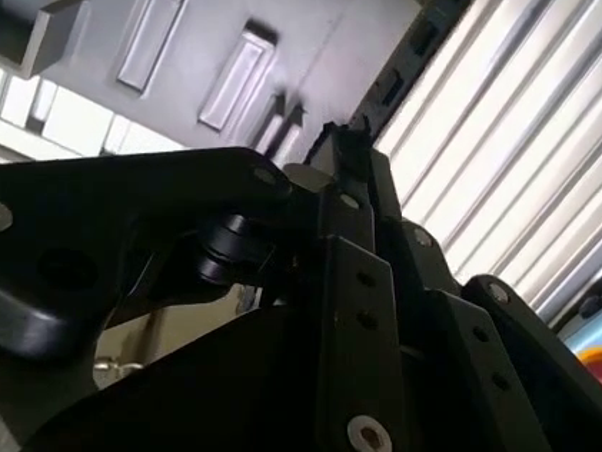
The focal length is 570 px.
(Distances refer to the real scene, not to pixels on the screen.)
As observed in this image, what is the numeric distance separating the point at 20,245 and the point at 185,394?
0.03 metres

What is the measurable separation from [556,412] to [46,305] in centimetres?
8.0

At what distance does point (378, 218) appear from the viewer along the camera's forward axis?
13.1 centimetres

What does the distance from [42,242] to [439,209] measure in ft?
0.92

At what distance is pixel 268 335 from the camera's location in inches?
3.30

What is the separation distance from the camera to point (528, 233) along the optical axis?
13.23 inches

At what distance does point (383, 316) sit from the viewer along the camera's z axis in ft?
0.28

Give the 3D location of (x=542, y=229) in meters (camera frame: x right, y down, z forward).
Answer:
(0.146, 0.002, 0.334)

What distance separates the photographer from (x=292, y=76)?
278 millimetres

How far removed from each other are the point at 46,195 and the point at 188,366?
0.03 meters

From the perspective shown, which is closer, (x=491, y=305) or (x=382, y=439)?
(x=382, y=439)

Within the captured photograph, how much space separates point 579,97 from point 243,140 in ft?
0.59

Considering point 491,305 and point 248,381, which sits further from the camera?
point 491,305

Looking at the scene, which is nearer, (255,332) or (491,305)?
(255,332)

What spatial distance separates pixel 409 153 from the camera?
0.31m

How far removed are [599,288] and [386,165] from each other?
0.27 meters

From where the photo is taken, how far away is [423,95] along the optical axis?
29.1 centimetres

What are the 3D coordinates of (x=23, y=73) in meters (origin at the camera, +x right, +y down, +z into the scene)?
(-0.118, -0.065, 0.244)

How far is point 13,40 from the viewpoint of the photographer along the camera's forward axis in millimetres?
254

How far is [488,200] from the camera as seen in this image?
1.065 ft

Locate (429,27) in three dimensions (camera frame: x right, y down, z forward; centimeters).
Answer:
(3.6, -5.5, 15.3)

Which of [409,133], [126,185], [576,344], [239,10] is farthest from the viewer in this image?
[576,344]

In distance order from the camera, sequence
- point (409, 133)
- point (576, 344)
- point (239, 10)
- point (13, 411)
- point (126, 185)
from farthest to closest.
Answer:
point (576, 344) → point (409, 133) → point (239, 10) → point (126, 185) → point (13, 411)
